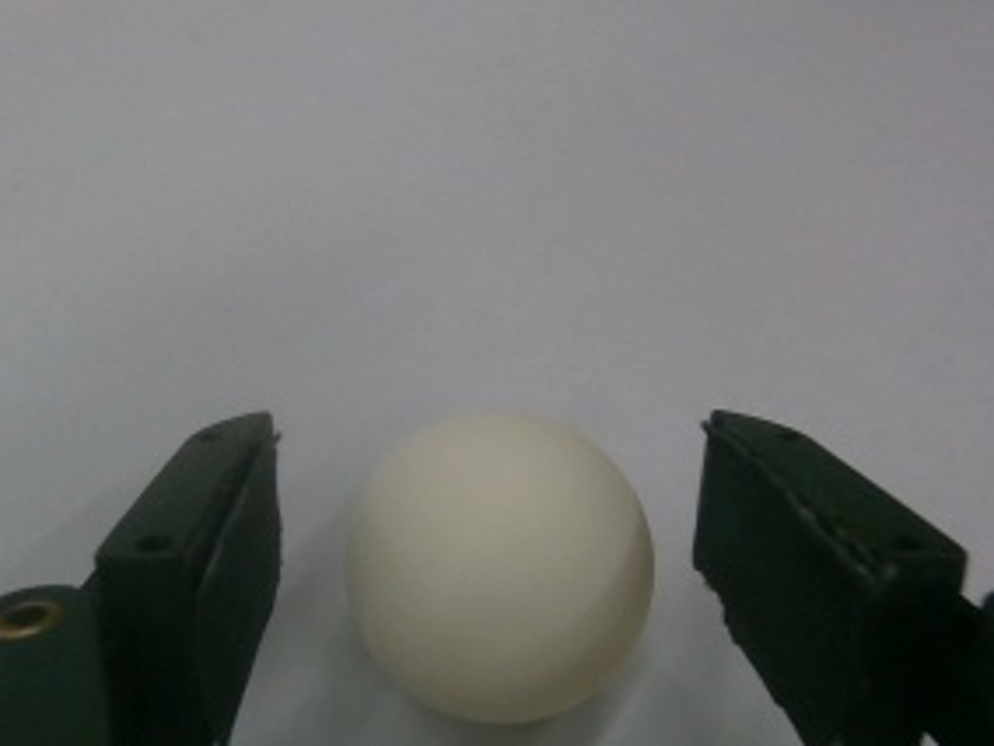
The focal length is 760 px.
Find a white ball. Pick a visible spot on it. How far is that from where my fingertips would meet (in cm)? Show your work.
Where the fingertips would meet: pixel (478, 471), depth: about 11.4 cm
White ball: pixel (498, 558), depth: about 8.3 cm
Ahead = object depth - fingertip depth = 8.3 - 11.4 = -3.1 cm
Right of the fingertips: about 0.0 cm
Down from the fingertips: about 0.8 cm
Total distance = sqrt(ahead^2 + right^2 + down^2) = sqrt((-3.1)^2 + 0.0^2 + 0.8^2) = 3.2 cm
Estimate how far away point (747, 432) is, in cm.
8.9
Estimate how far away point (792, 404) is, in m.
0.149
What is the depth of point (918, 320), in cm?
16.7
